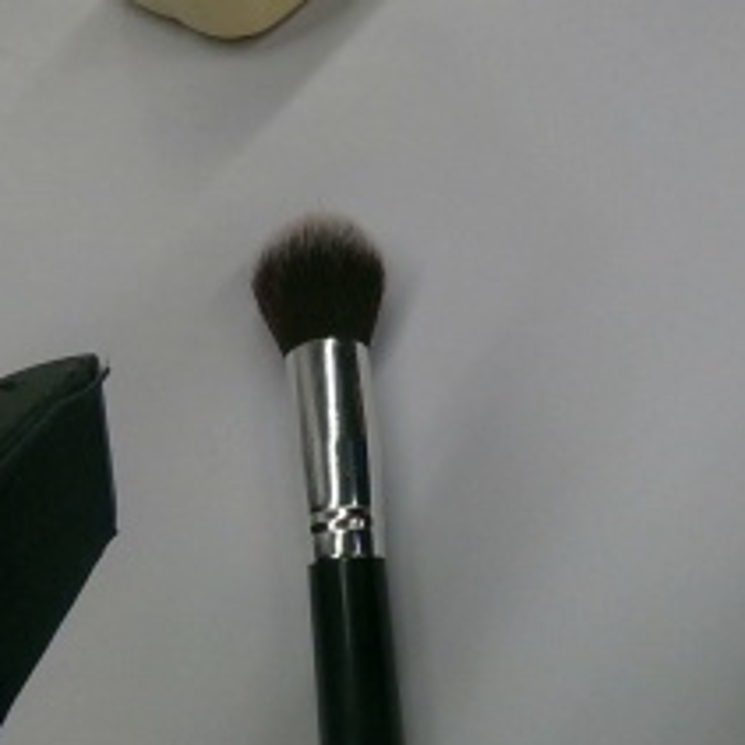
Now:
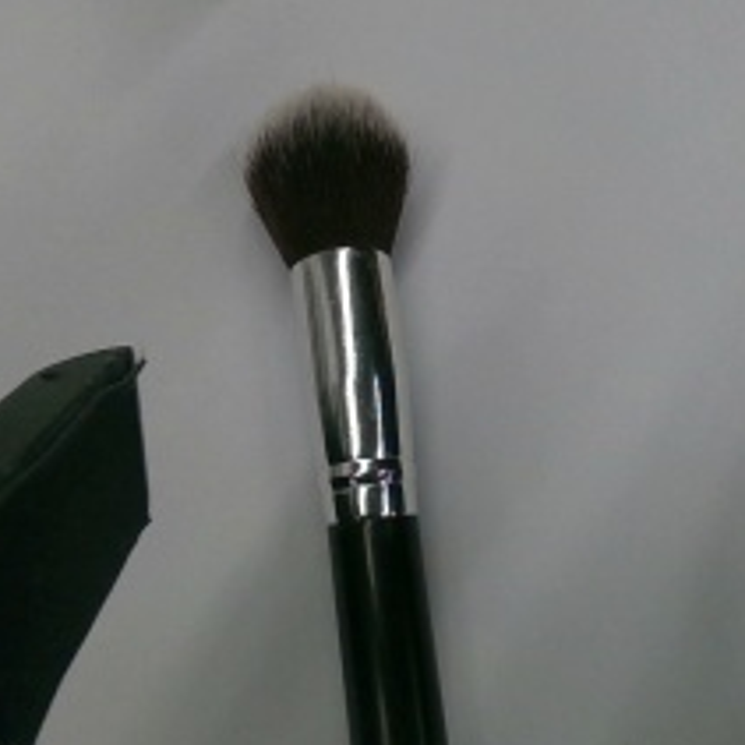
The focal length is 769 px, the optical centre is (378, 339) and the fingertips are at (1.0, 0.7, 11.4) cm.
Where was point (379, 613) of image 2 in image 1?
[349, 640]
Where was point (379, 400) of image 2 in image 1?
[353, 460]
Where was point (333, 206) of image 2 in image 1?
[320, 305]
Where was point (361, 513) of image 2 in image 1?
[337, 554]
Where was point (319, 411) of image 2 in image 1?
[304, 470]
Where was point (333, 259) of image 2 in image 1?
[320, 347]
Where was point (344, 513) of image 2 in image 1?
[321, 554]
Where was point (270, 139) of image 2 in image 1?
[270, 254]
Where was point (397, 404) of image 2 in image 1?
[369, 465]
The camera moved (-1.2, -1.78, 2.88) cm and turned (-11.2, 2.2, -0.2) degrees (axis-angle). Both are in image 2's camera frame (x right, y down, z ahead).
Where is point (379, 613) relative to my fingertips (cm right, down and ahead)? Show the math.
Same point in image 1: (349, 640)
Lens distortion: small
With the camera's turn undone = (349, 640) rotated by (11.2, -2.2, 0.2) degrees = (321, 477)
Parallax in y = 477 - 613 = -136 px
Pixels from centre = 477 - 339 = 138 px
Depth = (focal length * move down - pixels from centre * move ahead) / parallax = (769 * (-1.78) - 138 * 2.88) / (-136) = (-1368.82 - 397.44) / (-136) = -1766.26 / (-136) = 13.0 cm
Right of the camera = (x - centre x) * depth / focal length = (379 - 378) * 13.0 / 769 = 0.0 cm
Down from the camera = (y - centre y) * depth / focal length = (613 - 339) * 13.0 / 769 = 4.6 cm
From the fingertips = (right, down, depth) - fingertips = (0.0, 4.6, 13.0) - (1.0, 0.7, 11.4) = (-1.0, 3.9, 1.6) cm
Between the fingers? no
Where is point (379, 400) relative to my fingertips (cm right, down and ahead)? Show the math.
Same point in image 1: (353, 460)
Lens distortion: small
With the camera's turn undone = (353, 460) rotated by (11.2, -2.2, 0.2) degrees = (324, 309)
Parallax in y = 309 - 400 = -91 px
Pixels from centre = 309 - 339 = -30 px
Depth = (focal length * move down - pixels from centre * move ahead) / parallax = (769 * (-1.78) - (-30) * 2.88) / (-91) = (-1368.82 - (-86.4)) / (-91) = -1282.42 / (-91) = 14.1 cm
Right of the camera = (x - centre x) * depth / focal length = (379 - 378) * 14.1 / 769 = 0.0 cm
Down from the camera = (y - centre y) * depth / focal length = (400 - 339) * 14.1 / 769 = 1.1 cm
From the fingertips = (right, down, depth) - fingertips = (0.0, 1.1, 14.1) - (1.0, 0.7, 11.4) = (-1.0, 0.4, 2.7) cm
Between the fingers? no
